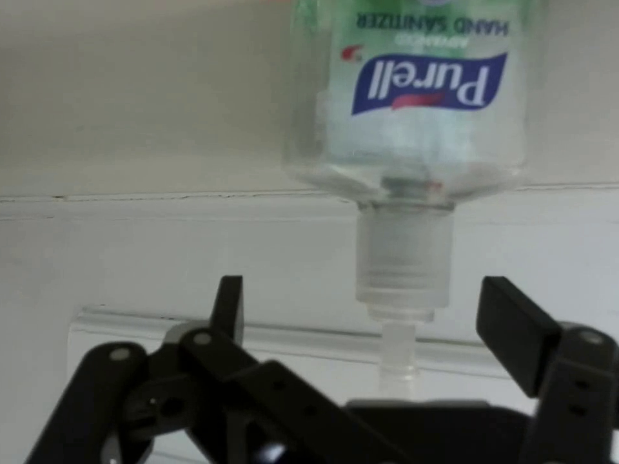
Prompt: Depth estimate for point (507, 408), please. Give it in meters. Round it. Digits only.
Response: 0.10

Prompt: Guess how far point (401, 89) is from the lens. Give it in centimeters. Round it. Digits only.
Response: 12

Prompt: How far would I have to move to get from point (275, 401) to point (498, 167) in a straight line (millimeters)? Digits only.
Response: 83

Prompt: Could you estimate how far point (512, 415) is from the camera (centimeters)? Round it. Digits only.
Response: 9

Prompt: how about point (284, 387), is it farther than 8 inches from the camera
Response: No.

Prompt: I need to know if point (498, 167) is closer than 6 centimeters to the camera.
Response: No.

